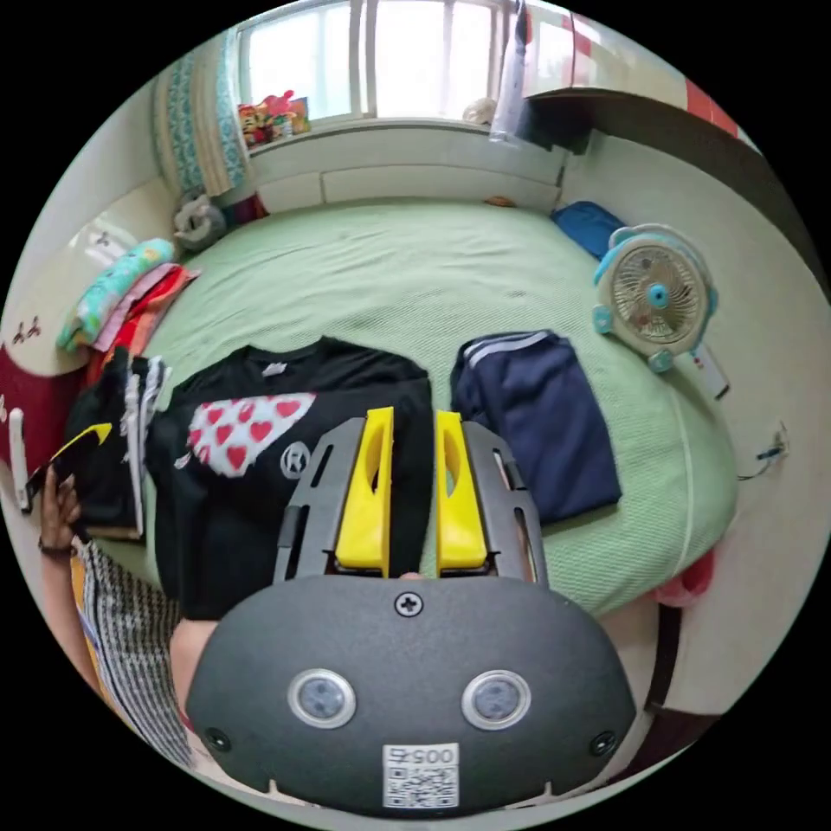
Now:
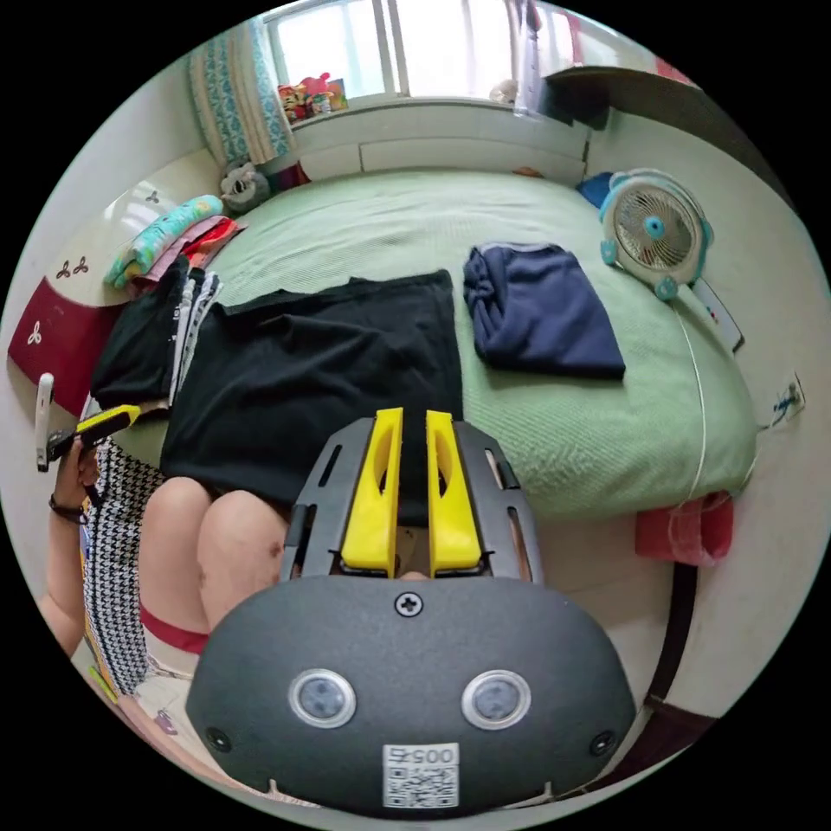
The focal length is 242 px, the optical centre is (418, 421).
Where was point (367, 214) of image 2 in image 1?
[330, 272]
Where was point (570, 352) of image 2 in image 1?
[570, 497]
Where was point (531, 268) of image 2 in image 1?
[529, 380]
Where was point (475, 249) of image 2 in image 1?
[464, 358]
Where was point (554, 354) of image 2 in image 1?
[554, 507]
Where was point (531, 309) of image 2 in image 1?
[530, 444]
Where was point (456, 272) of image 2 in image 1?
[441, 381]
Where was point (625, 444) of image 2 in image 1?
[612, 572]
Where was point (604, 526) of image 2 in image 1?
hidden
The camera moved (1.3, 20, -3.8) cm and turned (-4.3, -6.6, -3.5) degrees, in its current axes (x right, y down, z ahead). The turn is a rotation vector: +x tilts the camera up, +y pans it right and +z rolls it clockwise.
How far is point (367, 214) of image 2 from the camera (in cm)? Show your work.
Same point in image 1: (330, 272)
Lens distortion: too large to triangulate
Depth ≈ 61.8 cm
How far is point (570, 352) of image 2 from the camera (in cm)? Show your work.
Same point in image 1: (570, 497)
Lens distortion: too large to triangulate
Depth ≈ 30.8 cm
